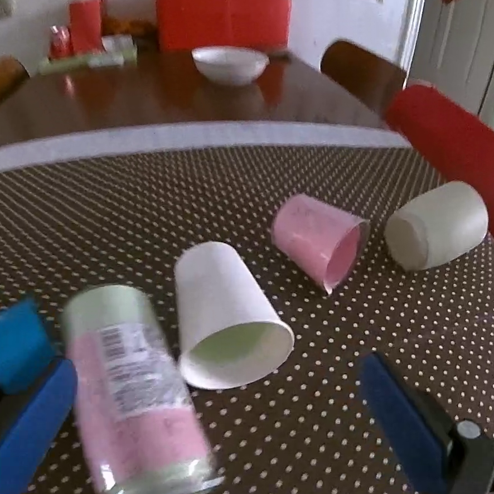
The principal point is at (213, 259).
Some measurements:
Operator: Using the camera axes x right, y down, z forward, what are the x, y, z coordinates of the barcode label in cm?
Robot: -3.9, 7.2, 15.6
